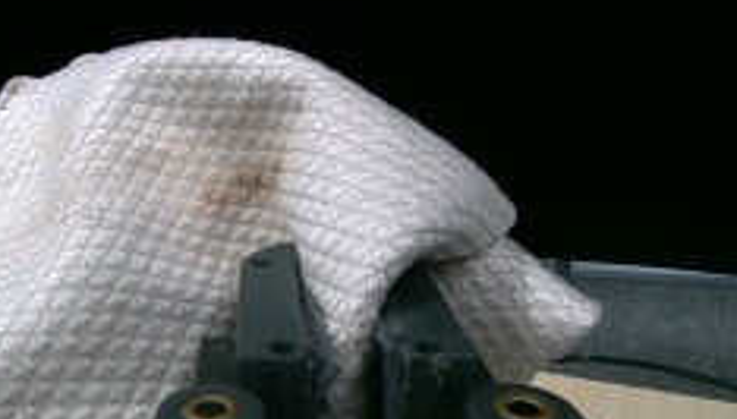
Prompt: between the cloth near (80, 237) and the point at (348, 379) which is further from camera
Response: the cloth near (80, 237)

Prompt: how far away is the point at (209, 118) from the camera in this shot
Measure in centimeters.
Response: 13.5 centimeters

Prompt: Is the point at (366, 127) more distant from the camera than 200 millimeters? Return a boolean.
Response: false

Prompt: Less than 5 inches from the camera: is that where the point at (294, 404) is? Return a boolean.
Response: true

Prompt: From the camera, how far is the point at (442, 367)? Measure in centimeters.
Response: 7.8 centimeters

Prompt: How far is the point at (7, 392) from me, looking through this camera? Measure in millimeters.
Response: 94 millimeters

